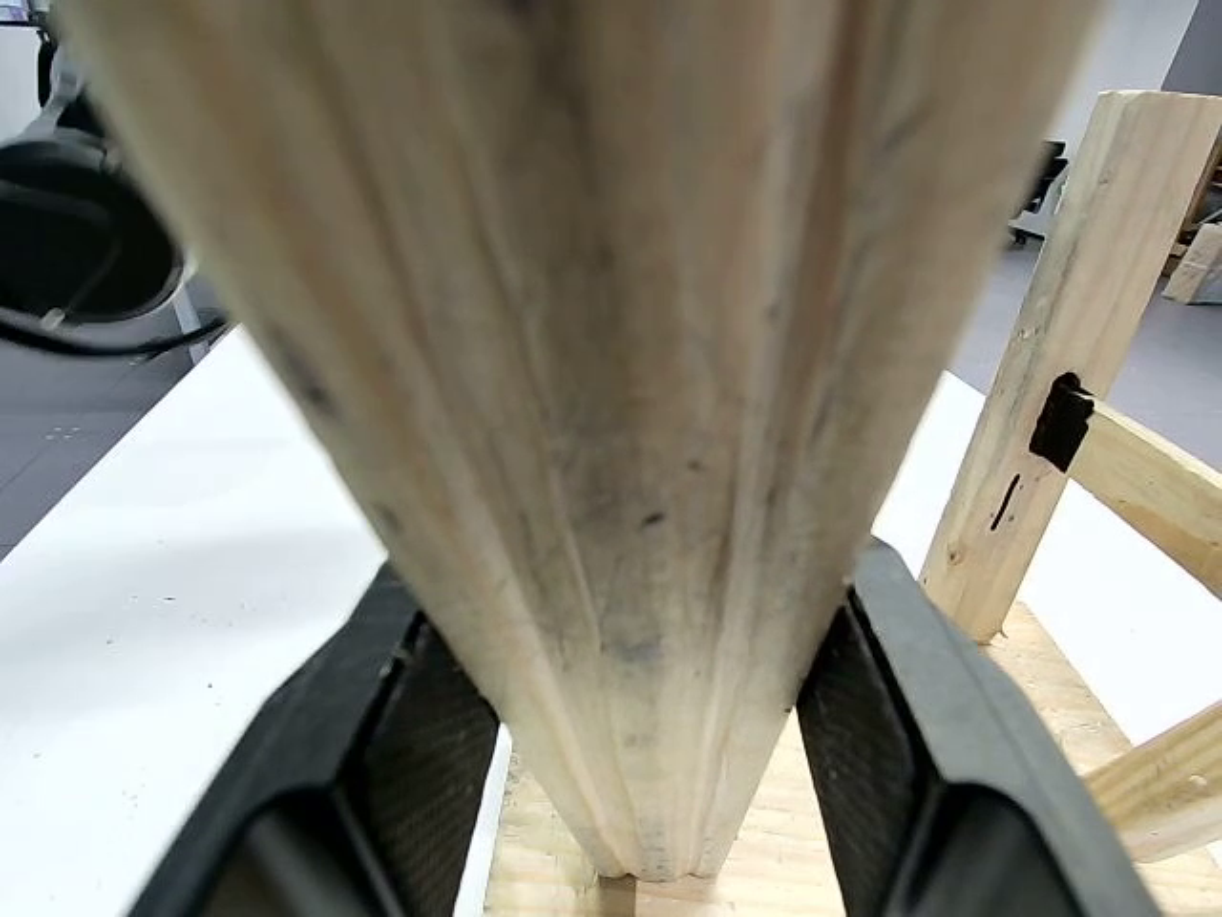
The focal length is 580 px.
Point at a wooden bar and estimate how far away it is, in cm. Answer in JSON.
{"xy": [1135, 170], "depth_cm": 15.9}
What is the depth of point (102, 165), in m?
0.168
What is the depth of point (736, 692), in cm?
7.0
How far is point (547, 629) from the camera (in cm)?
6.0
